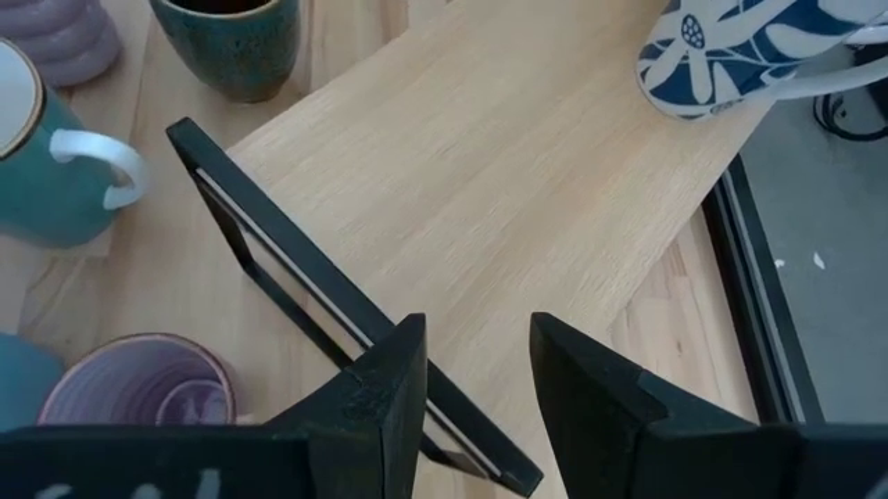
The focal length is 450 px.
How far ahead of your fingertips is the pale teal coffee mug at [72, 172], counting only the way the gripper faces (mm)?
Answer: 171 millimetres along the approach axis.
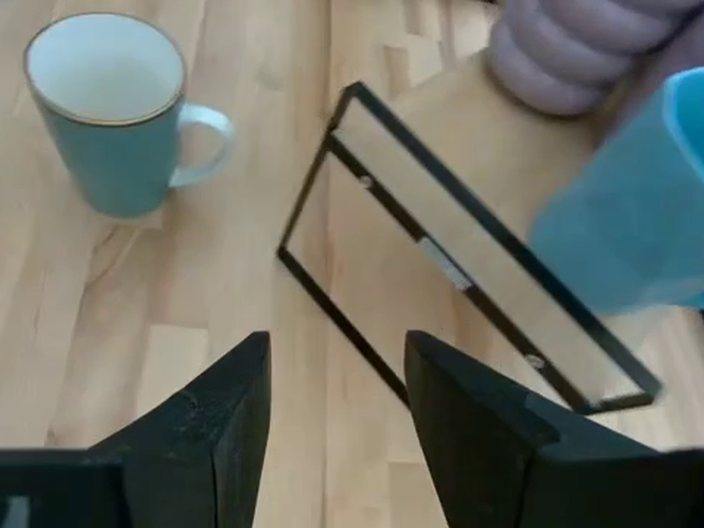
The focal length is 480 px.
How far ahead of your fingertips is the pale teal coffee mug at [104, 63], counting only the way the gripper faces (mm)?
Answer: 224 millimetres along the approach axis.
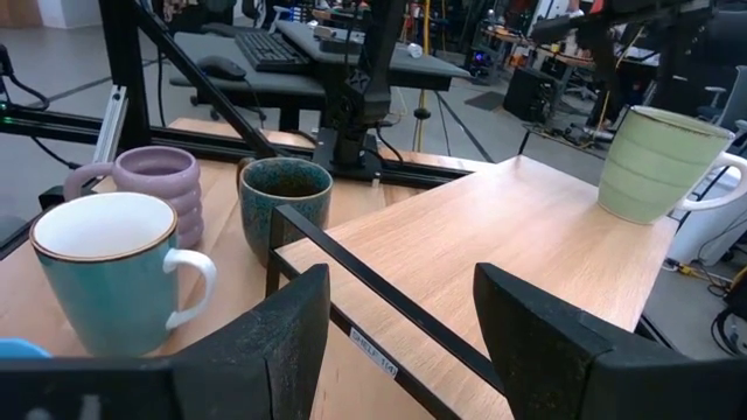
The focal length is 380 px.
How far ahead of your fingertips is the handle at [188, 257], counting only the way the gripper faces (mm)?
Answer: 173 millimetres along the approach axis.
